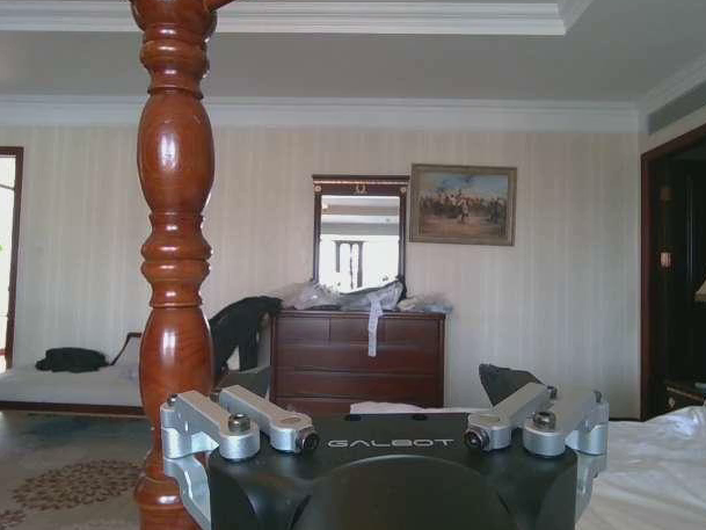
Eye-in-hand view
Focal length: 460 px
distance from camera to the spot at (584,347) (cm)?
Its depth is about 353.3 cm.
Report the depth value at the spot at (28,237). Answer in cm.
I'd estimate 367.0 cm.
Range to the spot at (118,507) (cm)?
Estimated at 210.9 cm.
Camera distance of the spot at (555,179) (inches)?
Somewhere near 141.9 in.
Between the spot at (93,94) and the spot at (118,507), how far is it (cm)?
My estimate is 302.4 cm.
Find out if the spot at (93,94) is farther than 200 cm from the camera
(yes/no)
yes
